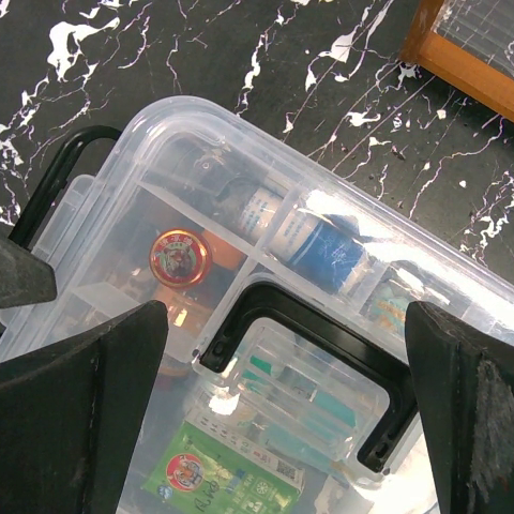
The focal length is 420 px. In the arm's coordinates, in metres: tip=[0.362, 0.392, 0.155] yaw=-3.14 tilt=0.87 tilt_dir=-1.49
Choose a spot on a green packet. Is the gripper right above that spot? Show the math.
Green packet: pixel (211, 471)
Spot straight below the gripper: (286, 306)
Gap right in the image ≈ -0.030 m
Gap up in the image ≈ -0.066 m
Image right, in the arm's axes = (cos(yaw), sin(yaw)) = (cos(-3.14), sin(-3.14)) = (-1.000, -0.002)
Image up, in the arm's axes = (-sin(yaw), cos(yaw)) = (0.002, -1.000)
Move = gap right * image right + gap up * image up = -0.030 * (-1.000, -0.002) + (-0.066) * (0.002, -1.000) = (0.030, 0.066) m
Target = tip + move = (0.362, 0.392) + (0.030, 0.066) = (0.392, 0.458) m
Length of the move = sqrt(0.030^2 + 0.066^2) = 0.072 m
Lined up (within 0.02 m)? 0.072 >= 0.02, so no
